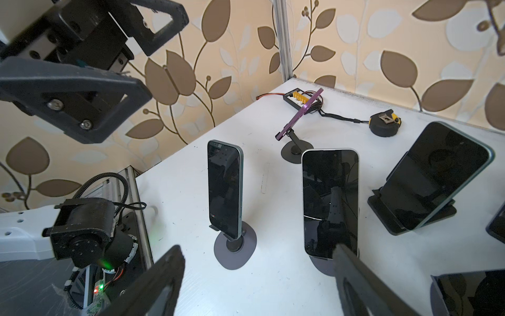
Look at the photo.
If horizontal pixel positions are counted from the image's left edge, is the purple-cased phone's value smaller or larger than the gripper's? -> larger
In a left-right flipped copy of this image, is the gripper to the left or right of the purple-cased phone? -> right
